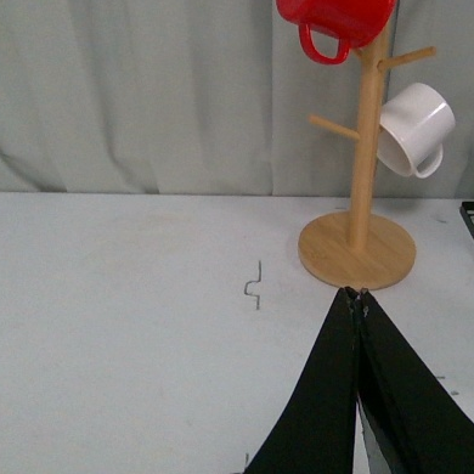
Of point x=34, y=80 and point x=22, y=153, point x=34, y=80 is higher.
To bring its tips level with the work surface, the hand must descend 25.9 centimeters.
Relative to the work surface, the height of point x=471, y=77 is 17.1 centimeters.
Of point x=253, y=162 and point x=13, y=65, point x=253, y=162 is lower.
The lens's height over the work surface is 32.9 centimeters.
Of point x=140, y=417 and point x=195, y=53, point x=140, y=417 is lower.
